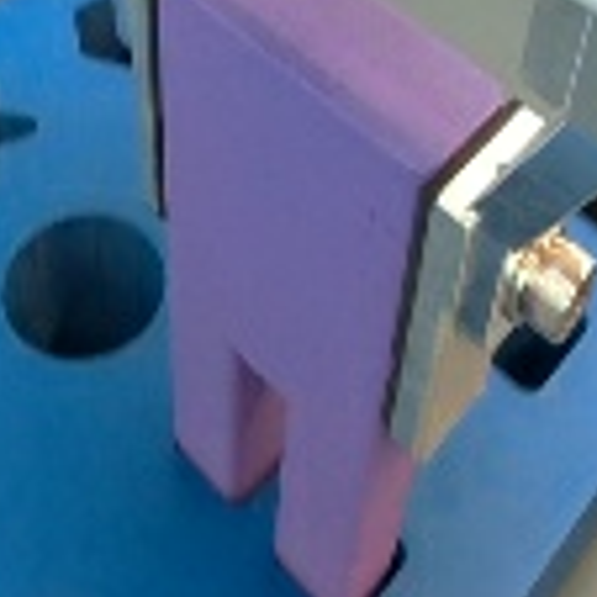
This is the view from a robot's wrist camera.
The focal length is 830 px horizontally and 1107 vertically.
Operator: How much farther into the scene does the point at 108,76 lie than the point at 203,176?
Robot: About 122 millimeters.
Operator: How far do you reckon the point at 594,314 is from the point at 282,525?
Robot: About 103 millimeters.
Operator: If I'm looking through this camera, how far away is the point at 282,525?
Robot: About 170 millimeters.
Operator: Okay, how far behind the point at 567,161 does the point at 298,309 sit?
Robot: About 39 millimeters.
Operator: Along the viewing direction, how far away is the point at 240,414?
Robot: About 172 millimeters.
Operator: Looking at this photo, what's the depth of the point at 594,314?
Robot: About 225 millimeters.
